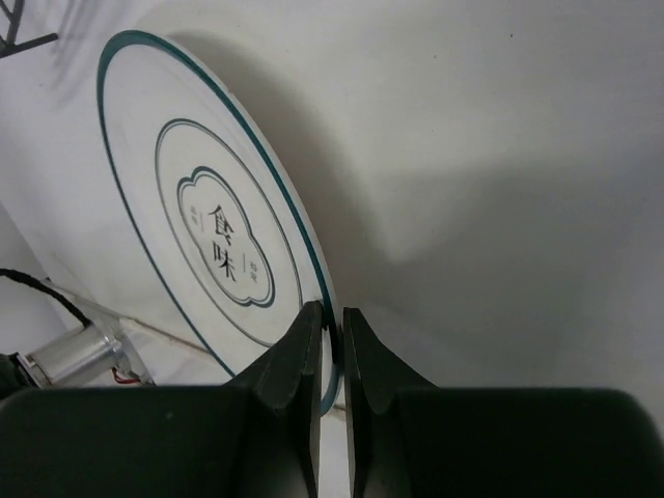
Tell me the distance between the camera and the spot at pixel (164, 327). Tell me briefly.
Answer:
The depth is 35.6 cm.
Tell me the distance between the camera and the spot at pixel (81, 39). Tell me briefly.
Answer:
The depth is 20.9 cm.
Tell me the distance between the camera and the spot at pixel (188, 176). Tell me briefly.
Answer:
The depth is 19.3 cm.
Tell me the distance between the camera and the spot at pixel (396, 81). Tell me briefly.
Answer:
The depth is 10.7 cm.
Tell me the distance between the camera and the spot at pixel (348, 98). Tell me briefly.
Answer:
The depth is 11.9 cm.
